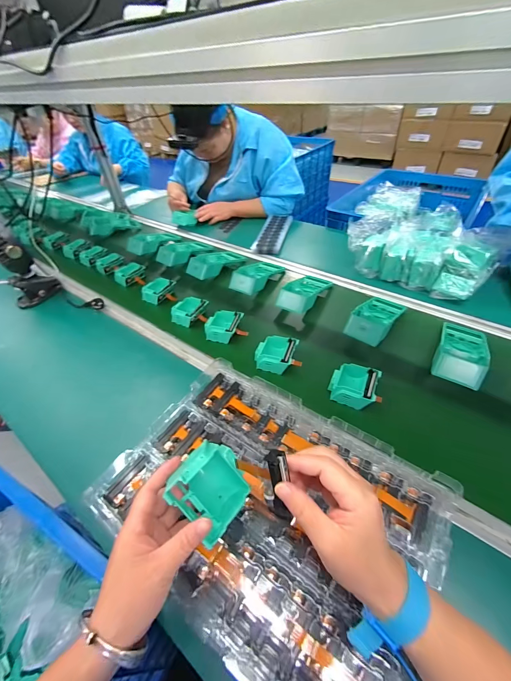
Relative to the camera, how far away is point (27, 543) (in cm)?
49.4

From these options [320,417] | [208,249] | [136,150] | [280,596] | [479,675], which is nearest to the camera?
[479,675]

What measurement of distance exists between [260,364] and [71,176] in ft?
7.367

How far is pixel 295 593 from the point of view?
0.996 feet

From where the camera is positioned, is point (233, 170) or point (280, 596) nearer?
point (280, 596)

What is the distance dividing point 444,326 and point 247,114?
1.107 meters

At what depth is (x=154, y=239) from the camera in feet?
3.562

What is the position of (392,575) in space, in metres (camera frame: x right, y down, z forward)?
(0.107, 0.185, 0.227)

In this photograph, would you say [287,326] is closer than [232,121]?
Yes

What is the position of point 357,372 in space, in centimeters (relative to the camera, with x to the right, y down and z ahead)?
(19.7, 6.1, 55.6)

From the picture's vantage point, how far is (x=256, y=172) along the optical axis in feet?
3.848

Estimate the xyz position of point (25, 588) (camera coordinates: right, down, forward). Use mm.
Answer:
(-341, 366, 428)

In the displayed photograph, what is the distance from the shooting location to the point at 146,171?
6.362 ft

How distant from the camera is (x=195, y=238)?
3.735 ft

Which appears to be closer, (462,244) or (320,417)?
(320,417)

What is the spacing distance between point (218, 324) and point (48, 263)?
0.689 meters

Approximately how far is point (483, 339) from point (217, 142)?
1095 millimetres

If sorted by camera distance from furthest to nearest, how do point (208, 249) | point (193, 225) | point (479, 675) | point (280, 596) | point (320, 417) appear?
point (193, 225)
point (208, 249)
point (320, 417)
point (280, 596)
point (479, 675)

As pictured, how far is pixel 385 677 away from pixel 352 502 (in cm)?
17.8

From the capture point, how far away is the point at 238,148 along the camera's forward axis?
1.160 metres

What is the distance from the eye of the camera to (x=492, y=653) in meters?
0.217

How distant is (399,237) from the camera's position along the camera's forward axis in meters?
0.784

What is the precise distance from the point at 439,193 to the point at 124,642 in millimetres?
1958
